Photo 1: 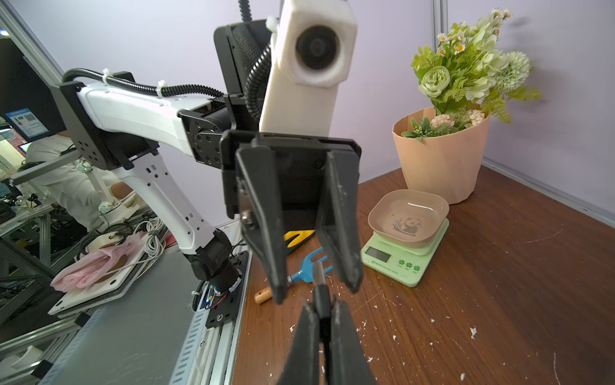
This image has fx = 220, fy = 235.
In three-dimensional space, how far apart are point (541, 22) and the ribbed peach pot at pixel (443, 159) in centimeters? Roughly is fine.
About 29 cm apart.
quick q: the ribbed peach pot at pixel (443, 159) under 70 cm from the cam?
yep
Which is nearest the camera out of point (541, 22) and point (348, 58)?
Closer: point (348, 58)
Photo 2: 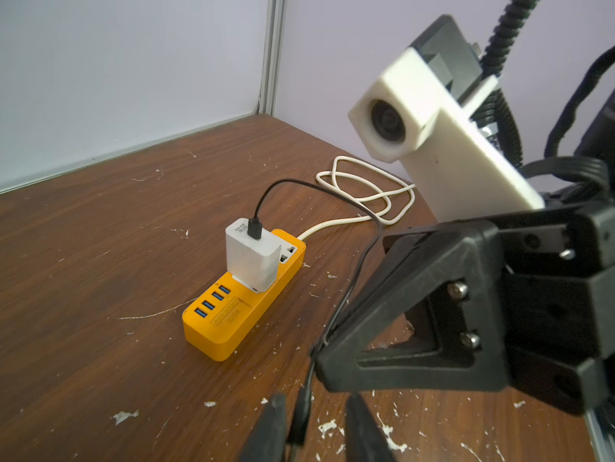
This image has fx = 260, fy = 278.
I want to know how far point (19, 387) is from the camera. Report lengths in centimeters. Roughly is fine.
About 19 cm from the camera.
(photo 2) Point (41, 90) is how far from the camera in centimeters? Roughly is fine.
Point (41, 90) sits about 34 cm away.
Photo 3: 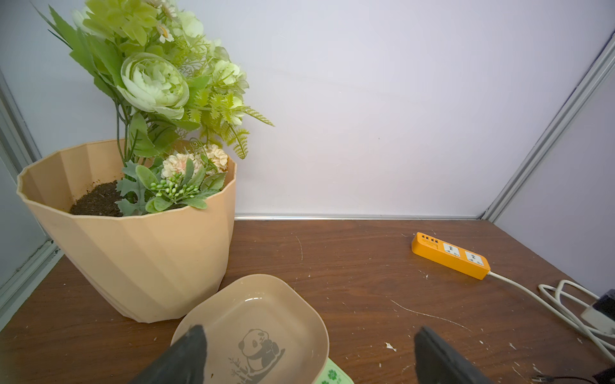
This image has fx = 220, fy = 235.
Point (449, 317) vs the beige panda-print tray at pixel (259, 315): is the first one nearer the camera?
nope
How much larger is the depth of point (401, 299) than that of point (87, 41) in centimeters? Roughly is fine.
24 cm.
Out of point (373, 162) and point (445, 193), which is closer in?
Point (373, 162) is closer.
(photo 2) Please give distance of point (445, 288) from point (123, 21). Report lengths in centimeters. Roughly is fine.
They're about 52 cm apart.
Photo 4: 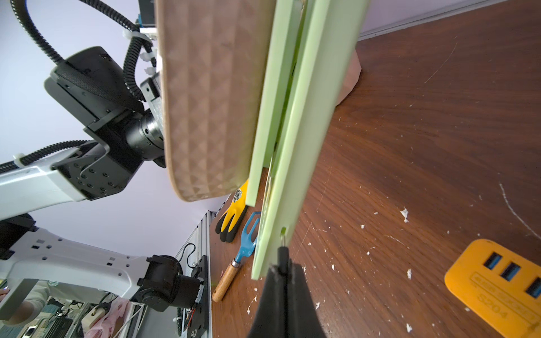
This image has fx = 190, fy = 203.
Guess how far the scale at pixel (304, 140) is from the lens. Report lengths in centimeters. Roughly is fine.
Close to 9 cm.
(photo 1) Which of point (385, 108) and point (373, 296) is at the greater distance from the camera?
Point (385, 108) sits farther back.
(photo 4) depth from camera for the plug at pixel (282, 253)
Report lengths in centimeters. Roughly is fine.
Around 9 cm.
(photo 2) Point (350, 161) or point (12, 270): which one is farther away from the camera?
Point (350, 161) is further.
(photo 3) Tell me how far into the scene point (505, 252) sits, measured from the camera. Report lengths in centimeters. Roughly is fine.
Roughly 61 cm from the viewpoint.
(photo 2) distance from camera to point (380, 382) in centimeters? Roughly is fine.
About 9 cm.
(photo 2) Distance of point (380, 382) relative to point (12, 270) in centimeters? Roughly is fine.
It's about 36 cm.
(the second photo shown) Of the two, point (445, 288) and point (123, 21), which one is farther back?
That's point (123, 21).
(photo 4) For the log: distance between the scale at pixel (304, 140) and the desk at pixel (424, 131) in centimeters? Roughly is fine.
The distance is about 25 cm.
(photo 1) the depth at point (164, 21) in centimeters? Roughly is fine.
Depth: 53 cm.
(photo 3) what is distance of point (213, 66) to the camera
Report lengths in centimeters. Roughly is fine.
Maybe 24 cm.
